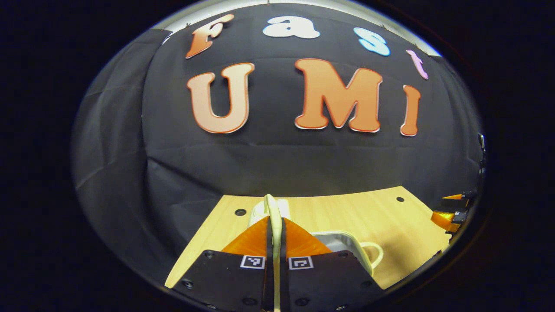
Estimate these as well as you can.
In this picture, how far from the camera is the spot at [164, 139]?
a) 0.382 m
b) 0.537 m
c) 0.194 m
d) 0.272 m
b)

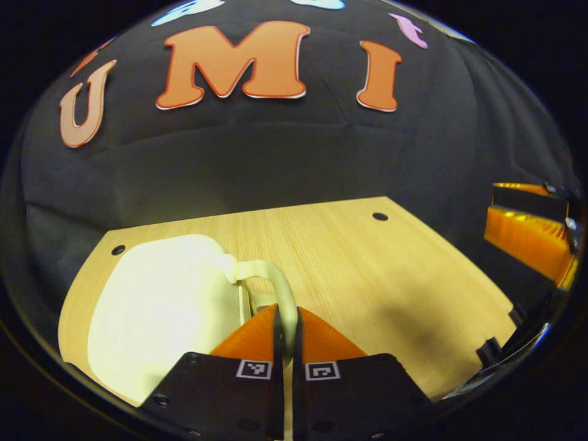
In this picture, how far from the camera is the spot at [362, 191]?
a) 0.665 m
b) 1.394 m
a)

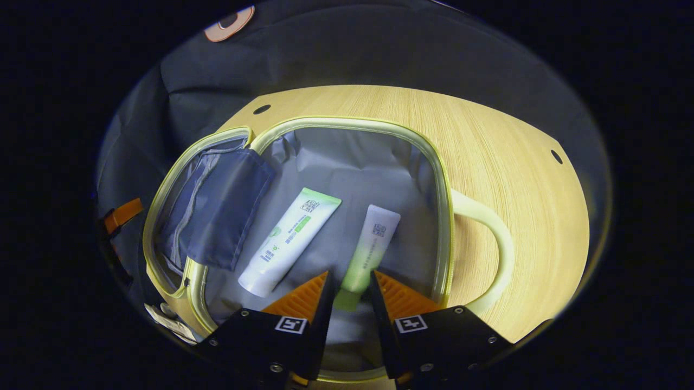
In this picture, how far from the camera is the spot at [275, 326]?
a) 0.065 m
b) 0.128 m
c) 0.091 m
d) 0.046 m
a)

